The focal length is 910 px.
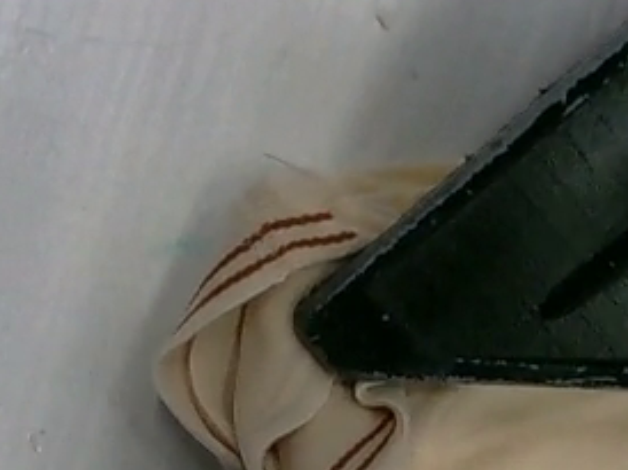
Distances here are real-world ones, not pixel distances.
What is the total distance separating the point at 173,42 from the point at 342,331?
0.059m

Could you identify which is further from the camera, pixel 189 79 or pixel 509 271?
pixel 189 79

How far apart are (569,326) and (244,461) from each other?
53 millimetres

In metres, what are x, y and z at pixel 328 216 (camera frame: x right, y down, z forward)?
(0.002, -0.003, 0.146)

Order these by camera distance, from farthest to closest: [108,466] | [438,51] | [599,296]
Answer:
[438,51] → [108,466] → [599,296]

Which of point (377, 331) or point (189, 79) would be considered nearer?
point (377, 331)

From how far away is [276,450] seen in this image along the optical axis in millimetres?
137

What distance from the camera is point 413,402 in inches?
5.88

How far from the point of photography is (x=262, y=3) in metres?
0.161

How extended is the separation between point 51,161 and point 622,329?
0.303 feet

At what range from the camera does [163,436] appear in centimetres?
15.0

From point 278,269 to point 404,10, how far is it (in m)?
0.058

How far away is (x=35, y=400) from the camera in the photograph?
14.5cm

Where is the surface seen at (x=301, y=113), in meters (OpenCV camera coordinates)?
(-0.002, -0.021, 0.161)

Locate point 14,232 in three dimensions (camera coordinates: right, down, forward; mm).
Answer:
(-48, 0, 146)

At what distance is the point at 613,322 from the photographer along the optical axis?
0.410 feet

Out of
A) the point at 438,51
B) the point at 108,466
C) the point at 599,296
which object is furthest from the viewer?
the point at 438,51

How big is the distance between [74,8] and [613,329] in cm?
9.9

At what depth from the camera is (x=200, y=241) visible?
0.507 ft

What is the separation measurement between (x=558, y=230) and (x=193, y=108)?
66 mm

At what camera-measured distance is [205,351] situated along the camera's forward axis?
0.142 metres

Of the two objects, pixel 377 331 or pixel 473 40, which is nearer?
pixel 377 331

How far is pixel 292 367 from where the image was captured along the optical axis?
137 millimetres
